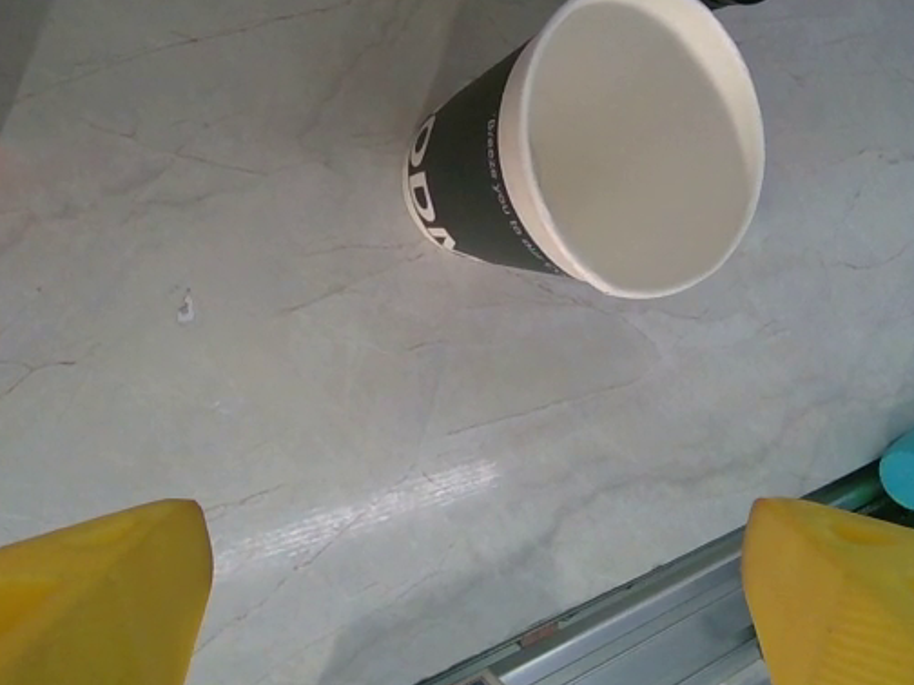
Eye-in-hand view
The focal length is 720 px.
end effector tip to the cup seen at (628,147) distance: 16.8 centimetres
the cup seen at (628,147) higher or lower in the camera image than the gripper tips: higher
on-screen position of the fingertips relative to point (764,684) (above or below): above
